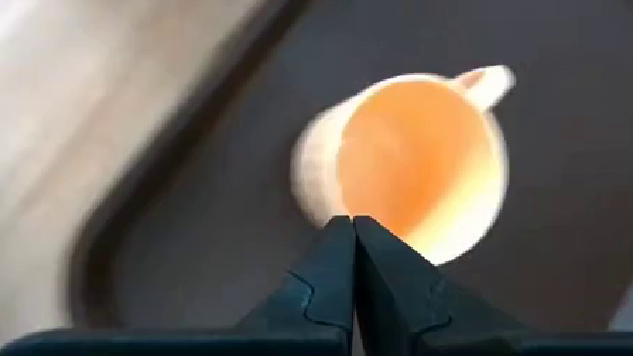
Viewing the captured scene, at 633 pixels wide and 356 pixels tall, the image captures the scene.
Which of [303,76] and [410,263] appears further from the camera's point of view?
[303,76]

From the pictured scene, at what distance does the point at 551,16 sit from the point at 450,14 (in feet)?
0.274

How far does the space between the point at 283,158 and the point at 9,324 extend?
174mm

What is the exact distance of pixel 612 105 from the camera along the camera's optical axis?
343 mm

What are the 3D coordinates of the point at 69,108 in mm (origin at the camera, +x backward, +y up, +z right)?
(-253, 39, -138)

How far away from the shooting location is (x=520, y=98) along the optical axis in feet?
1.059

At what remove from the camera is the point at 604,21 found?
341 millimetres

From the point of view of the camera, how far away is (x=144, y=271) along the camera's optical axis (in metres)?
0.261

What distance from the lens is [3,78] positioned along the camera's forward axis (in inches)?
9.63

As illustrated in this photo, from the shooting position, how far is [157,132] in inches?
10.39

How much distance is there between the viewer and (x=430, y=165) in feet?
0.899

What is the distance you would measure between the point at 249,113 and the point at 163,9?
0.259ft

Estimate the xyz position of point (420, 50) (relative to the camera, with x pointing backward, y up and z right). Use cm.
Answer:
(-30.4, 8.6, 7.0)

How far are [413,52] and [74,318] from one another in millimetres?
253

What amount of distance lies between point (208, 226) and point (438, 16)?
20.5cm

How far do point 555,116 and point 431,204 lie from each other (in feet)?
0.461

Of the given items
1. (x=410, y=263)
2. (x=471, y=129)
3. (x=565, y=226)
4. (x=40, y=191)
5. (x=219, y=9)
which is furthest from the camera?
(x=565, y=226)

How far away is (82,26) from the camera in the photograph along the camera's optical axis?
254mm

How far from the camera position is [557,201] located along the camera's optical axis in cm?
33.0

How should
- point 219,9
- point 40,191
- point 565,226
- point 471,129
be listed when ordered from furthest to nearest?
point 565,226 > point 219,9 > point 40,191 > point 471,129

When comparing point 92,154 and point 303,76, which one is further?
point 303,76

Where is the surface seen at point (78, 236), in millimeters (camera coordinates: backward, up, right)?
(-236, -30, -123)

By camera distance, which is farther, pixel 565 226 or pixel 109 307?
pixel 565 226
